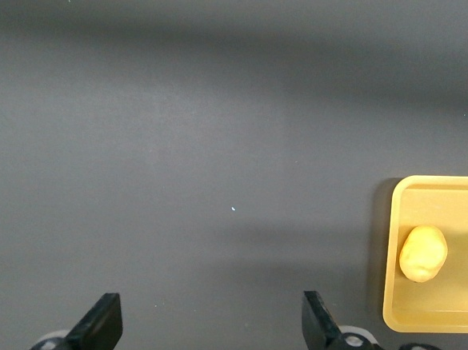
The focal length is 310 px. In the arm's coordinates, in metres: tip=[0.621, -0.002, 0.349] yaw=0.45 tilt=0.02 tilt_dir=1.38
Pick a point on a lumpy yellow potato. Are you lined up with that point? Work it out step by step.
Lumpy yellow potato: pixel (424, 252)
Going straight down, the gripper lands at: (224, 217)
Error right in the image ≈ 0.312 m
Error up in the image ≈ -0.057 m
Image right, in the arm's axes = (cos(yaw), sin(yaw)) = (cos(0.45), sin(0.45)) = (0.900, 0.435)
Image up, in the arm's axes = (-sin(yaw), cos(yaw)) = (-0.435, 0.900)
Move = error right * image right + error up * image up = 0.312 * (0.900, 0.435) + (-0.057) * (-0.435, 0.900) = (0.306, 0.084) m
New position = tip + move = (0.621, -0.002) + (0.306, 0.084) = (0.927, 0.082) m
Length of the move = sqrt(0.306^2 + 0.084^2) = 0.317 m
Lined up (within 0.02 m)? 0.317 >= 0.02, so no
